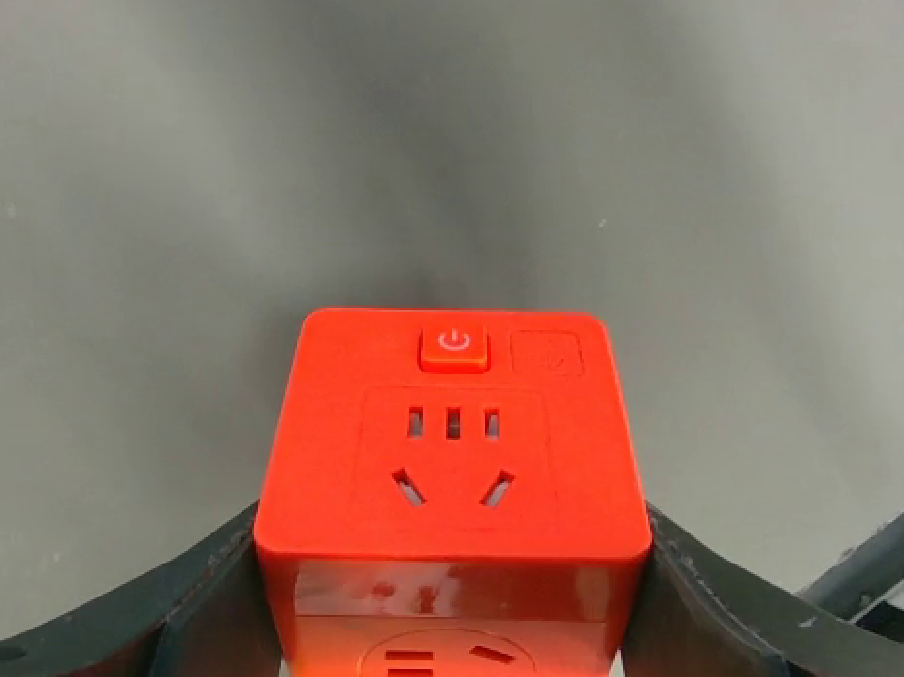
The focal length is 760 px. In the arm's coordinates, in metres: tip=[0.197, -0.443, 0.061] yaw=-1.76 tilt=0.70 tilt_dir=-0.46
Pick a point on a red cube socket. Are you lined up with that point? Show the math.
Red cube socket: pixel (449, 454)
Going straight down, the gripper lands at: (451, 511)
Offset right in the image ≈ -0.006 m
Offset up in the image ≈ 0.018 m
Image right, in the arm's axes = (cos(yaw), sin(yaw)) = (cos(-1.76), sin(-1.76)) = (-0.188, -0.982)
Image up, in the arm's axes = (-sin(yaw), cos(yaw)) = (0.982, -0.188)
Move = offset right · image right + offset up · image up = -0.006 · (-0.188, -0.982) + 0.018 · (0.982, -0.188) = (0.019, 0.003) m
New position = tip + move = (0.197, -0.443) + (0.019, 0.003) = (0.216, -0.440) m
Distance to move = √(0.019² + 0.003²) = 0.019 m
Lined up (within 0.02 m)? 0.019 < 0.02, so yes
